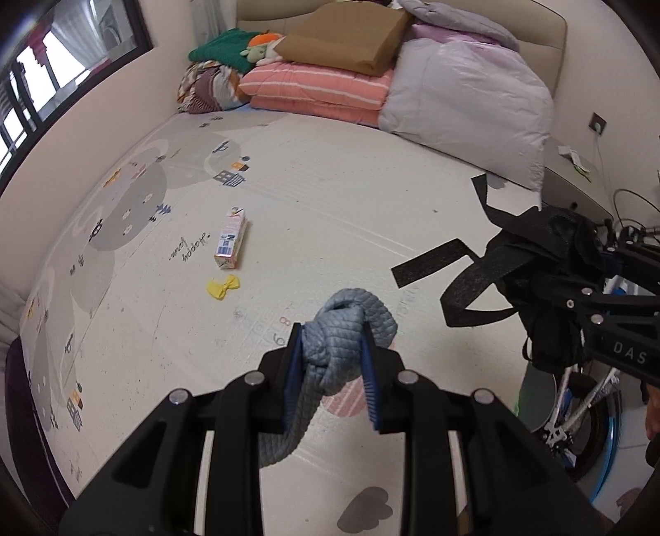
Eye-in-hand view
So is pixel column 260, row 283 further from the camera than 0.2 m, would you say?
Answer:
Yes
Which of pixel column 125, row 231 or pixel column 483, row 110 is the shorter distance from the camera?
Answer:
The nearer one is pixel column 483, row 110.
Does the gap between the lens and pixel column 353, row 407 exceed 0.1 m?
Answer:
Yes
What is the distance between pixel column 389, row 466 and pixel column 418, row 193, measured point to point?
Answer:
About 0.541 m.
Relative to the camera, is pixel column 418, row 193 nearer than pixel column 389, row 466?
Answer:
No
